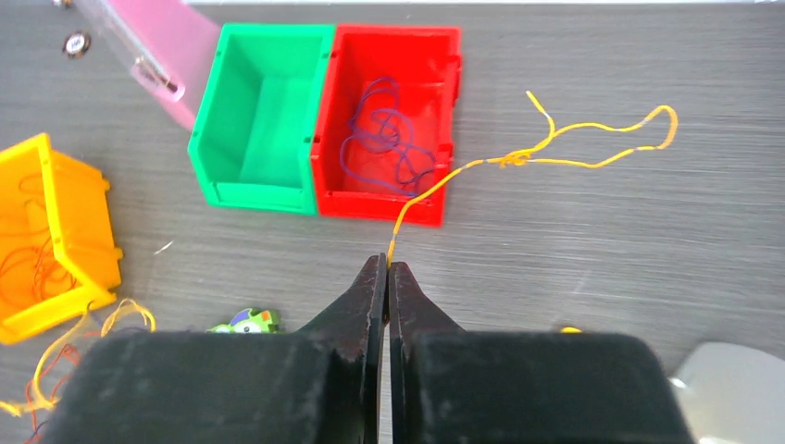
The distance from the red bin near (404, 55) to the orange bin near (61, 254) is 15 inches.
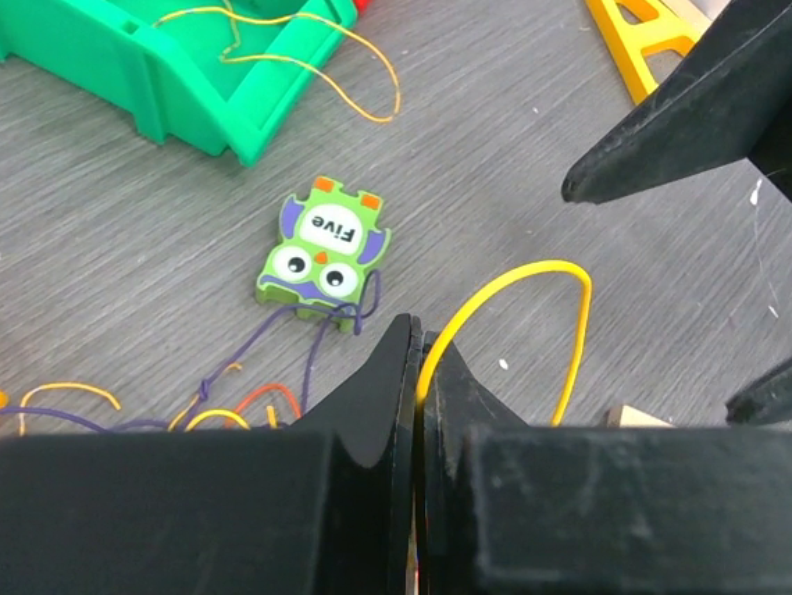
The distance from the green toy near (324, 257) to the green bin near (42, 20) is 6 inches.
